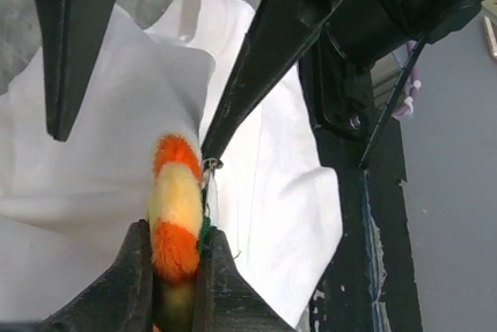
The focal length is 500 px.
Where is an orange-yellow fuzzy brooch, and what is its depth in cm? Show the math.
Location: (176, 214)
Edges: (152, 258), (199, 256)
Size in the image = sqrt((199 - 152)^2 + (258 - 256)^2) = 47 px
Real size ≈ 1.1 cm
Depth = focal length * real size / size in the image = 500 * 1.1 / 47 = 11.7 cm
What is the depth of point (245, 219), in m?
0.291
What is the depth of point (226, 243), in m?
0.127
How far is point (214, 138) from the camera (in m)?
0.160
